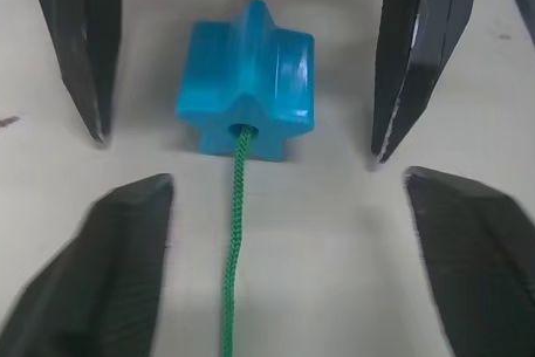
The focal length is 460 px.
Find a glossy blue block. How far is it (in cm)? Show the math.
Position in the image: (251, 68)
Endpoints: (183, 79), (313, 79)
Span in pixels = 313 - 183 = 130 px
True span ≈ 3.4 cm
Distance = focal length × true span / span in pixels = 460 × 3.4 / 130 = 12.0 cm
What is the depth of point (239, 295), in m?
0.112
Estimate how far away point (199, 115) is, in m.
0.117
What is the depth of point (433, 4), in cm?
10.2
